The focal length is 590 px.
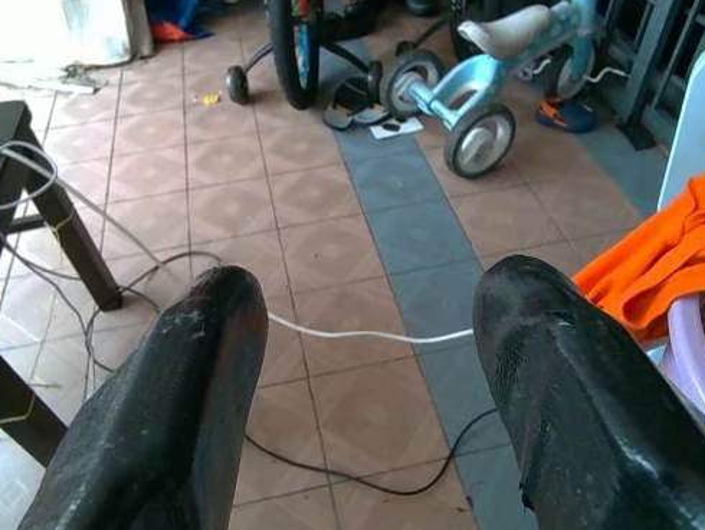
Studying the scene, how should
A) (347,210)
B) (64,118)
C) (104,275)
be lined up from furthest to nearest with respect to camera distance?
(64,118) → (347,210) → (104,275)

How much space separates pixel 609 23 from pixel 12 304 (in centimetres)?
136.5

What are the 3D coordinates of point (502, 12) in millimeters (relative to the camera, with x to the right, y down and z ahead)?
(339, -571, 1321)

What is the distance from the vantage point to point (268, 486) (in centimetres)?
85.6

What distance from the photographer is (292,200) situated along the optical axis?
121.4cm

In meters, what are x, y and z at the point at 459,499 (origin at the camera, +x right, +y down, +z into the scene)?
(0.152, 0.333, 0.838)

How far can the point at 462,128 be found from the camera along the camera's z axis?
114.7 centimetres

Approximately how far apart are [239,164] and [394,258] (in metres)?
0.438

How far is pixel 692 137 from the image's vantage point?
464mm

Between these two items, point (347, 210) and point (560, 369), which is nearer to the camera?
point (560, 369)

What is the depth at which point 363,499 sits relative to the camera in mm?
841

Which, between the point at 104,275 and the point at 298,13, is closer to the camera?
the point at 104,275

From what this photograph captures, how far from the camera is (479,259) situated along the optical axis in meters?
1.088

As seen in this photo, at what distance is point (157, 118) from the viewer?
56.10 inches

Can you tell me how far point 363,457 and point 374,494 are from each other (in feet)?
0.183

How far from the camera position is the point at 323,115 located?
1.402m

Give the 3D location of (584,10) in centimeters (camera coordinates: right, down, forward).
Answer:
(48.1, -52.7, 121.3)

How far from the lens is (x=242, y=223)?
117.5 centimetres

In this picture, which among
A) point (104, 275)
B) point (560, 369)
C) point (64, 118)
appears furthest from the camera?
point (64, 118)

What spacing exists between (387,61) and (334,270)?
72.5 cm

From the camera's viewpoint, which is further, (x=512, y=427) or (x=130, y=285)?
(x=130, y=285)

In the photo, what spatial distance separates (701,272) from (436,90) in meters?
1.036

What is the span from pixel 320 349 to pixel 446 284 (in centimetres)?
25.8
